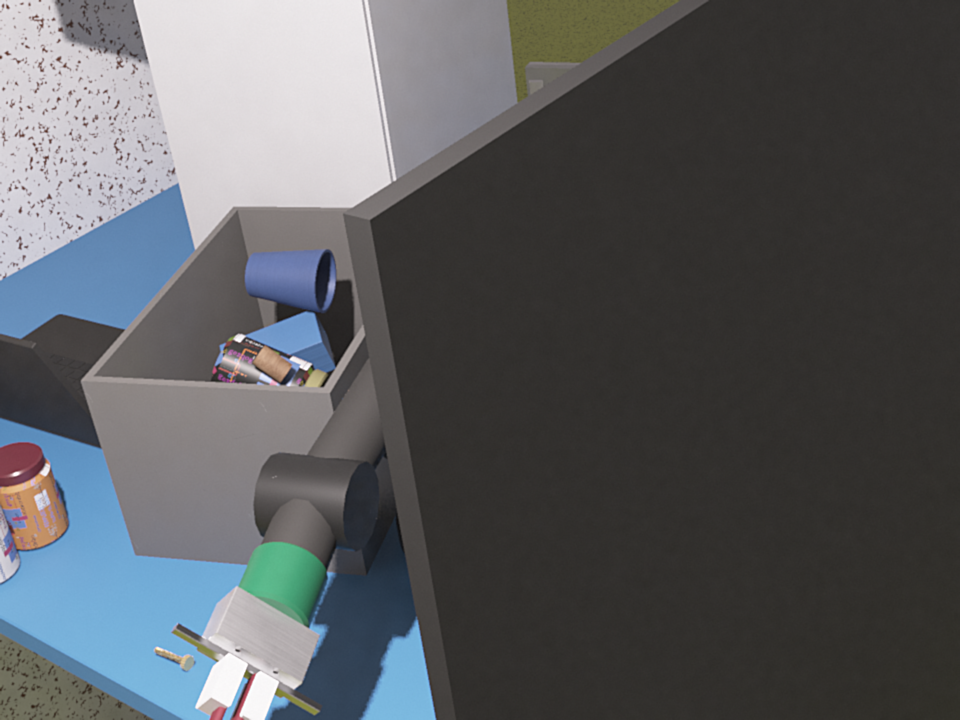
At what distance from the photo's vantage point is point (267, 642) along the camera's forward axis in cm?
109.1

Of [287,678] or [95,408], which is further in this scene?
[95,408]

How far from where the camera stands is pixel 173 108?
66.78 inches

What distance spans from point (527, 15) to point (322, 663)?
4646mm

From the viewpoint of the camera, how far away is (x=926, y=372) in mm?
1656

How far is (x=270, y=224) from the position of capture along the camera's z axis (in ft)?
5.552

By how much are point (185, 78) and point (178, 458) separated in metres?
0.494

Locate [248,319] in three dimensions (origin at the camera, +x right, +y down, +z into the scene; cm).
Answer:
(-28.0, -4.9, 173.4)

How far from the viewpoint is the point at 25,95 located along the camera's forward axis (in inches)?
81.38

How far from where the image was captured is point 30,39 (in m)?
2.051

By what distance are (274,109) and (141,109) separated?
0.672m

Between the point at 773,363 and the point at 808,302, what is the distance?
0.075m

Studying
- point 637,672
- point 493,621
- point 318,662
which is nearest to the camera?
point 493,621

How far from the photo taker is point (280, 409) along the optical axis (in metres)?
1.351

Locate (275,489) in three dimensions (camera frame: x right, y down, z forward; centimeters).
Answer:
(-16.9, 10.7, 118.3)

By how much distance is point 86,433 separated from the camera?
5.489ft

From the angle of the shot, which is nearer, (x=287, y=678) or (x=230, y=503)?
(x=287, y=678)
